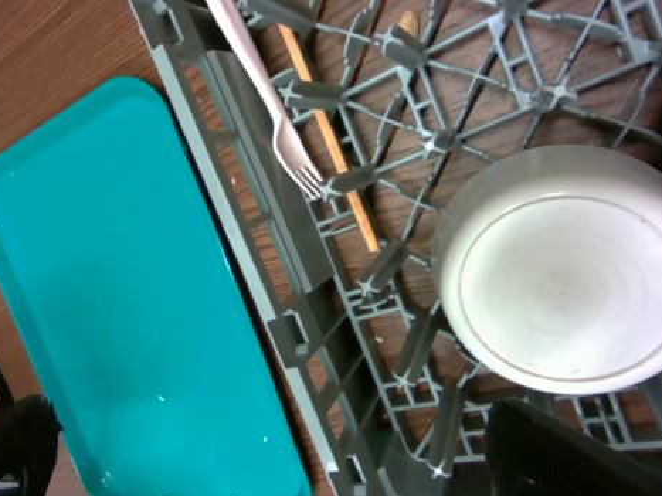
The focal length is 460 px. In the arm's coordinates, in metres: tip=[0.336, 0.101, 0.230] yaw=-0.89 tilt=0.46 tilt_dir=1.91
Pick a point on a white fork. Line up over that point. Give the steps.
White fork: pixel (272, 105)
Going straight down, the gripper lands at: (426, 219)
Gap right in the image ≈ -0.098 m
Gap up in the image ≈ 0.069 m
Image right, in the arm's axes = (cos(yaw), sin(yaw)) = (cos(-0.89), sin(-0.89)) = (0.629, -0.777)
Image up, in the arm's axes = (-sin(yaw), cos(yaw)) = (0.777, 0.629)
Move = gap right * image right + gap up * image up = -0.098 * (0.629, -0.777) + 0.069 * (0.777, 0.629) = (-0.008, 0.120) m
New position = tip + move = (0.336, 0.101) + (-0.008, 0.120) = (0.328, 0.221) m
Distance to move = sqrt((-0.008)^2 + 0.120^2) = 0.120 m
Lined up already (within 0.02 m)? 0.120 >= 0.02, so no
